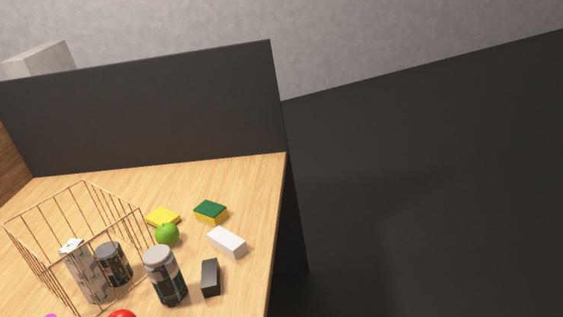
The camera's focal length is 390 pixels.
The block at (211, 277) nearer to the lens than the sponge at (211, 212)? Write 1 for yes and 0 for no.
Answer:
1
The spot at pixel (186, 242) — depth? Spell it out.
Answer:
one hundred eighteen centimetres
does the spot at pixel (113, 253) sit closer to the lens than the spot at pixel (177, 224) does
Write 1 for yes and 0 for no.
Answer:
1
